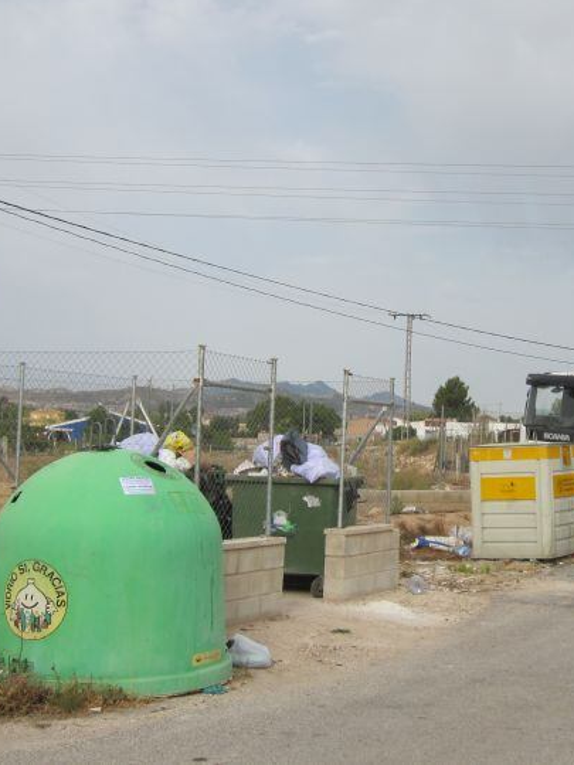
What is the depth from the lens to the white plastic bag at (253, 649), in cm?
733.2
